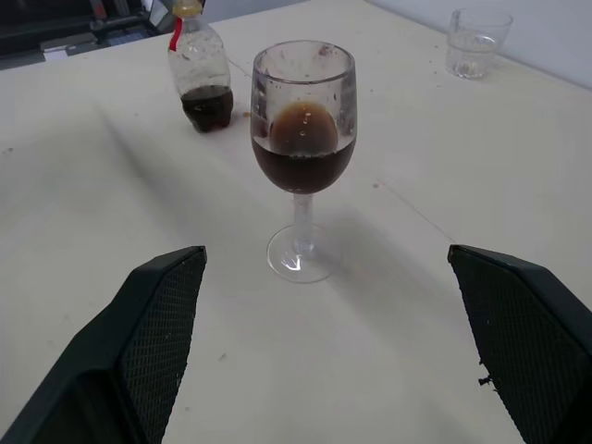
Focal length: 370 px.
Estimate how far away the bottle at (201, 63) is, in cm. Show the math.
Actual size ≈ 6.2 cm
Endpoints: (172, 71), (226, 57)
Size in the image = √((226 − 172)² + (71 − 57)²) = 56 px
Distance = focal length × actual size ÷ size in the image = 370 × 6.2 ÷ 56 = 41.0 cm
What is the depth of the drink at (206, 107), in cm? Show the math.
Actual size ≈ 5.7 cm
Endpoints: (186, 113), (232, 101)
Size in the image = √((232 − 186)² + (113 − 101)²) = 48 px
Distance = focal length × actual size ÷ size in the image = 370 × 5.7 ÷ 48 = 43.9 cm
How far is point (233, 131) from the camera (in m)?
0.455
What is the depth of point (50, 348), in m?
0.267
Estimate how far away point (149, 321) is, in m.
0.066
